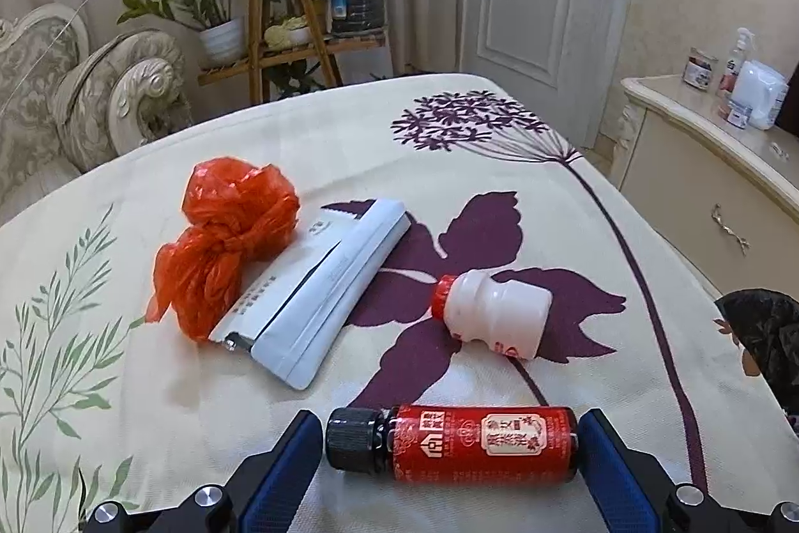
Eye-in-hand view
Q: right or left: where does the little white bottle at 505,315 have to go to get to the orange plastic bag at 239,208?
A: Left
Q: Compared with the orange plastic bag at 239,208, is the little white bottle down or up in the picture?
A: Down
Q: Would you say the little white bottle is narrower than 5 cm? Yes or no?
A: Yes
